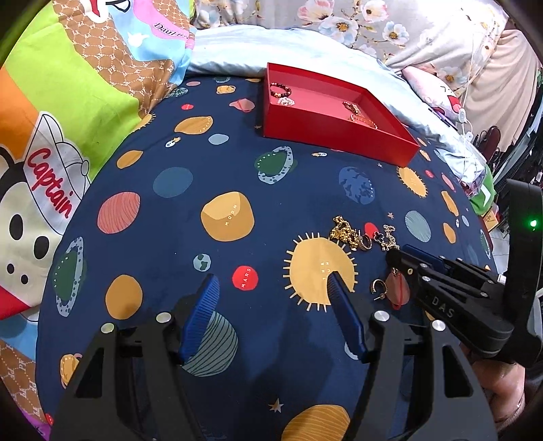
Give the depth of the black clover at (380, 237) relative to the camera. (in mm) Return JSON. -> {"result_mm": 198}
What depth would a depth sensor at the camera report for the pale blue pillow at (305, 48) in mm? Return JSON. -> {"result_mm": 657}
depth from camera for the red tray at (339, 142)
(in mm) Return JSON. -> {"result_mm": 255}
